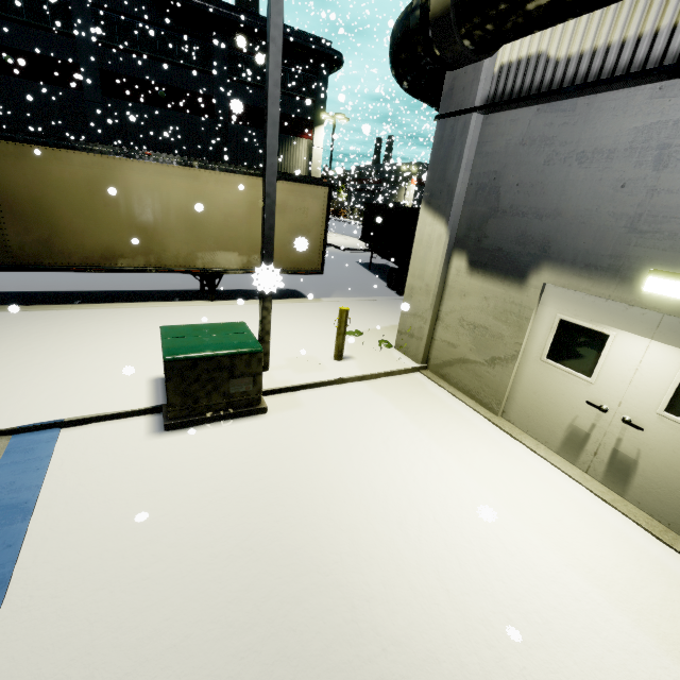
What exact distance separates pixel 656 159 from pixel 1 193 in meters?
11.2

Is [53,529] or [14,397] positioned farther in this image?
[14,397]

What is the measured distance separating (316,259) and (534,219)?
6.80 meters

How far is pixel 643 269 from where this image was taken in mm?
4184

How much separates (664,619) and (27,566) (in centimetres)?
591

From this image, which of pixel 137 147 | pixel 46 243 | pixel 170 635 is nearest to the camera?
pixel 170 635

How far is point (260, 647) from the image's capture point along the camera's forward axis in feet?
8.80

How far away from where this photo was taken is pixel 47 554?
3.15 metres

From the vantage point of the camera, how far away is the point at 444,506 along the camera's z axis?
4.20 m

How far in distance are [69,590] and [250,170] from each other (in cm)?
909

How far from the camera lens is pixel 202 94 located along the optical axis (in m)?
24.7

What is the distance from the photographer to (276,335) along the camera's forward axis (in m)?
8.33

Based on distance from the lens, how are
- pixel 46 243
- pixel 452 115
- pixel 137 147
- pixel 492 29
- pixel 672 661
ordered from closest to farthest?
pixel 672 661
pixel 492 29
pixel 452 115
pixel 46 243
pixel 137 147

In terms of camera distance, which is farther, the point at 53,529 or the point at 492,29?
the point at 492,29

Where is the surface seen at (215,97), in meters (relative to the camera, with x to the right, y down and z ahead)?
(-9.17, -17.84, 24.98)

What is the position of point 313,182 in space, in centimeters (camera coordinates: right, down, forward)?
(-76, -460, 992)

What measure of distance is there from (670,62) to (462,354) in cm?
470

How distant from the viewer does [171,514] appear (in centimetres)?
367

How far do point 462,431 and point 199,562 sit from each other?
4240mm

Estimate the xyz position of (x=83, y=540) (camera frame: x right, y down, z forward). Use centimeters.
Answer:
(-249, 194, 330)

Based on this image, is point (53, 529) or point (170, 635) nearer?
point (170, 635)

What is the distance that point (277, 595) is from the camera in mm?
3041

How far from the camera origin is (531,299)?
5.46 m
